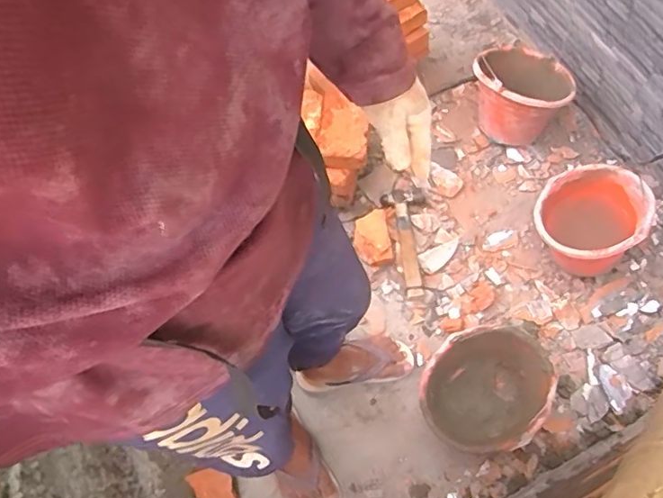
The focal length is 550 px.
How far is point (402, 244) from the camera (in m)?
1.317
